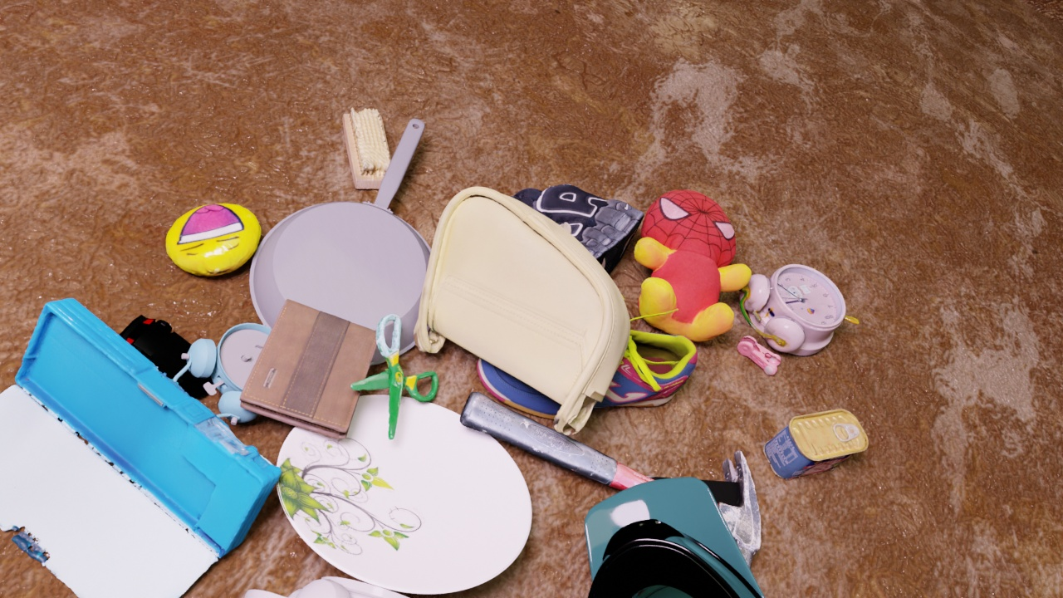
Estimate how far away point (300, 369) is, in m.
0.694
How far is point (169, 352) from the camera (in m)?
0.685
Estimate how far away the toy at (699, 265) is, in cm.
95.2
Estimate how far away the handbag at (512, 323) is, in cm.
76.7
